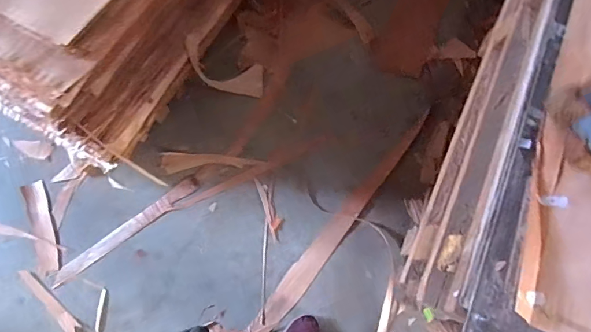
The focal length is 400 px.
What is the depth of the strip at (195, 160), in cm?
128.1
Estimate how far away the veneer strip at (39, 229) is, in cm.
121.3
